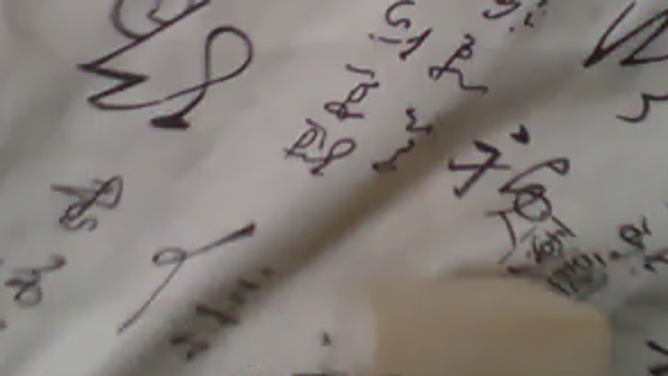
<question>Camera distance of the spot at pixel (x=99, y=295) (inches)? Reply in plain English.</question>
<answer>It's 12.0 inches away.</answer>
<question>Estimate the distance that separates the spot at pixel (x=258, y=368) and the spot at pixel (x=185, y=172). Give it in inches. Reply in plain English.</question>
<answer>My estimate is 2.4 inches.</answer>
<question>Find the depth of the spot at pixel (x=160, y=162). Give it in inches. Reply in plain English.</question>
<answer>It's 12.0 inches away.</answer>
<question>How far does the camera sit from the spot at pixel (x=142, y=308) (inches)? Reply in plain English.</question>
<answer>Around 12.0 inches.</answer>
